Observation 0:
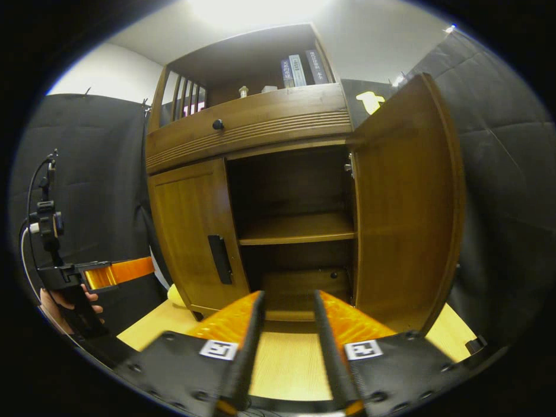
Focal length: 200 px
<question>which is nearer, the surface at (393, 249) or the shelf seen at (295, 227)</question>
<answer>The surface at (393, 249)</answer>
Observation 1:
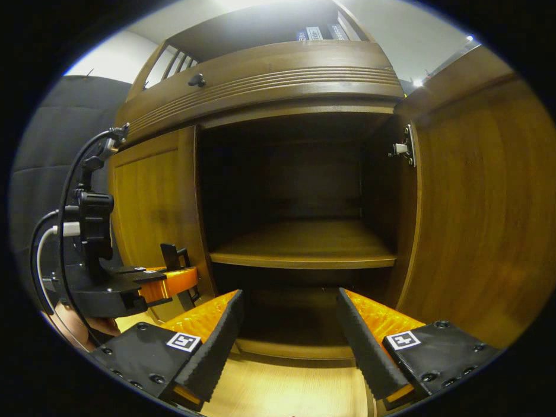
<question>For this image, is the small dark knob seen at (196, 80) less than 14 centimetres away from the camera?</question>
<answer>No</answer>
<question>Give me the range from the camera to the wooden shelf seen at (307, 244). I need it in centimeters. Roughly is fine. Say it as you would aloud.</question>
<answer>Thirty-one centimetres</answer>
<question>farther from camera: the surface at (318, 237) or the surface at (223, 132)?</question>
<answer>The surface at (318, 237)</answer>
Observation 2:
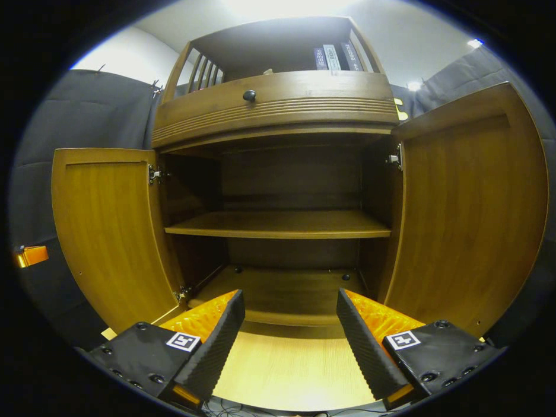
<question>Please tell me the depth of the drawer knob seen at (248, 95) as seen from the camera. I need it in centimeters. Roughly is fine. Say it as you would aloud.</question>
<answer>Thirty centimetres</answer>
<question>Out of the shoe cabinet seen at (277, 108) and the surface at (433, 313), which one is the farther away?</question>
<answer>The shoe cabinet seen at (277, 108)</answer>
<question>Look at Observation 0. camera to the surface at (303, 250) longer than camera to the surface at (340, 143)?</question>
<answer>Yes</answer>
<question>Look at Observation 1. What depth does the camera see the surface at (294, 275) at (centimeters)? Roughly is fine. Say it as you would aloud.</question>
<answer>Sixty-three centimetres</answer>
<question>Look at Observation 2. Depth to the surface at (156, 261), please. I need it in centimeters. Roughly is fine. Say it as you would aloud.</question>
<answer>Thirty-nine centimetres</answer>
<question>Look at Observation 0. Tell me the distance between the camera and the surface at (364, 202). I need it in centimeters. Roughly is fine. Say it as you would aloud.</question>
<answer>Thirty-one centimetres</answer>
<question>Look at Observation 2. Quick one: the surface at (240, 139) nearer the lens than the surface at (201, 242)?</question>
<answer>Yes</answer>
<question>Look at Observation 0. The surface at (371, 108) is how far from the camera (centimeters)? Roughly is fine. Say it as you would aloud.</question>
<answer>Ninety centimetres</answer>
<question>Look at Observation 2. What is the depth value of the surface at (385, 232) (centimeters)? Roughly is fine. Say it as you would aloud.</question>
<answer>Thirty-three centimetres</answer>
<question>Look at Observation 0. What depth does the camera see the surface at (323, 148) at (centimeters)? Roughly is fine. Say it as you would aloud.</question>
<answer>Forty-two centimetres</answer>
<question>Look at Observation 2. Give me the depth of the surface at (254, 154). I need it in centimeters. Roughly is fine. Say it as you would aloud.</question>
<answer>Seventy centimetres</answer>
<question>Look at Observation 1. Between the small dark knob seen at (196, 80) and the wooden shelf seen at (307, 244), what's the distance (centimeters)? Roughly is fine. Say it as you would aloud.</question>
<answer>Thirty-five centimetres</answer>
